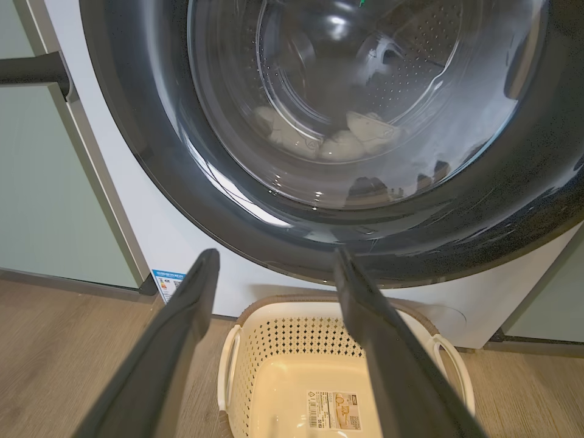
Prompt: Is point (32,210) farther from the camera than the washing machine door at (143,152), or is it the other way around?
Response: point (32,210)

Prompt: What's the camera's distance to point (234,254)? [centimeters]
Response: 45.8 cm

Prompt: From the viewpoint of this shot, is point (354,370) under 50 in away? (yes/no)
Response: yes

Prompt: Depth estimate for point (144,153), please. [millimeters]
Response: 328 mm

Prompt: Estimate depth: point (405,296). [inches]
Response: 18.3 in

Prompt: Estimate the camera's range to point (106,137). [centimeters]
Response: 36.6 cm

